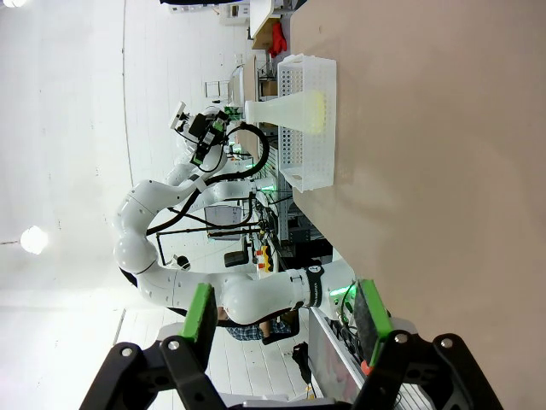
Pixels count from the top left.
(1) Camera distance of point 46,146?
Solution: Relative to the camera, point 46,146 sits at a depth of 370.9 centimetres.
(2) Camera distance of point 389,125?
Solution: Relative to the camera, point 389,125 sits at a depth of 42.6 centimetres.
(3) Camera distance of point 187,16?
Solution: Relative to the camera, point 187,16 sits at a depth of 361.8 centimetres.
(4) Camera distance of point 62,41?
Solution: Relative to the camera, point 62,41 sits at a depth of 330.5 centimetres.
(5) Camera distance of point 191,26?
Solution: Relative to the camera, point 191,26 sits at a depth of 367.5 centimetres.
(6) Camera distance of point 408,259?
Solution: Relative to the camera, point 408,259 sits at a depth of 41.4 centimetres.
